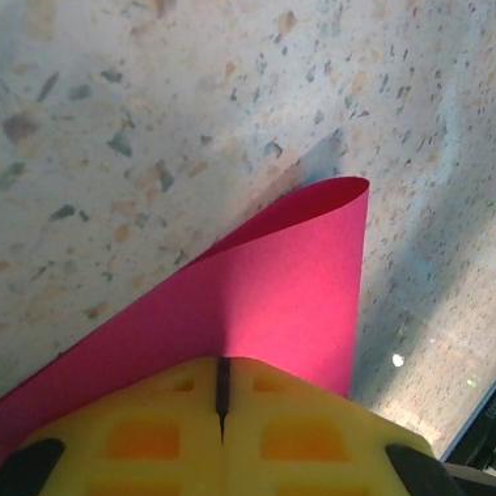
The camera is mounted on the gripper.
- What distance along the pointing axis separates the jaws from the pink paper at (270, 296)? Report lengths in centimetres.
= 0.8
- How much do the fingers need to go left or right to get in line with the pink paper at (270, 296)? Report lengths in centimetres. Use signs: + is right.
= 0.9
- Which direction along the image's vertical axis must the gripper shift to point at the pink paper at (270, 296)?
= up
